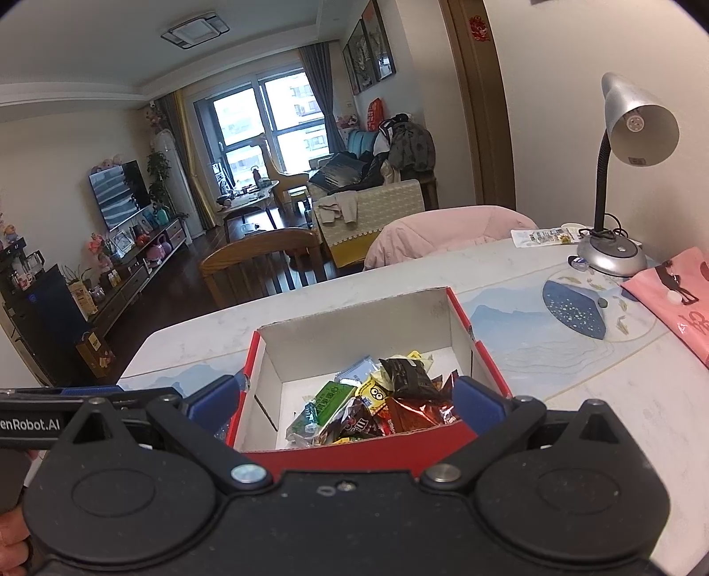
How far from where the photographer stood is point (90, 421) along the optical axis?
6.5cm

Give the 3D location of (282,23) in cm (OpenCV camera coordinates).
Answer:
(-78.1, -330.0, 281.3)

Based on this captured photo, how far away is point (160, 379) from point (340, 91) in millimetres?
4700

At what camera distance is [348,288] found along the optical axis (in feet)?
2.340

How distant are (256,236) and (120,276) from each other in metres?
2.521

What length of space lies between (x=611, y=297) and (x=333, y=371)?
0.519 metres

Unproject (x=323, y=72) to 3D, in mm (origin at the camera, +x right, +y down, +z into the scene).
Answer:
(-343, -3242, 3837)

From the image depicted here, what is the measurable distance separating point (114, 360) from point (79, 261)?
1.153m

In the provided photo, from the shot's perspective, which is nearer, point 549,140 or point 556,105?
point 556,105

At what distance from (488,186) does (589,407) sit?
8.034 feet

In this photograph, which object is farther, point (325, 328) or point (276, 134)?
point (276, 134)

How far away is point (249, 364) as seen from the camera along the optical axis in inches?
15.57

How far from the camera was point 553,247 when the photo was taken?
656 mm

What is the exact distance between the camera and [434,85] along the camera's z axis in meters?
1.757

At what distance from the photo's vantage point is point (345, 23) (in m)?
2.755

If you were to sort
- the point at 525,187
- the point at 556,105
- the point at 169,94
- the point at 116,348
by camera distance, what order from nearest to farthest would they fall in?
1. the point at 556,105
2. the point at 525,187
3. the point at 116,348
4. the point at 169,94

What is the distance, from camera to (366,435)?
1.218ft

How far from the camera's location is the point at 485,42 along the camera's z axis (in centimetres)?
163.1

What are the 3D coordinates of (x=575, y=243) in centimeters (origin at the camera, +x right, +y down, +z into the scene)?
(53.9, -14.0, 64.1)

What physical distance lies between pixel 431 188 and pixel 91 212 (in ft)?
10.831

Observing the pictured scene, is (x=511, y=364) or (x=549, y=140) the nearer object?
(x=511, y=364)

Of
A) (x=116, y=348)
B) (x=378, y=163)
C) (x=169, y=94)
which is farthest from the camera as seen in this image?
(x=169, y=94)

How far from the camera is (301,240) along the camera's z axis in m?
1.101
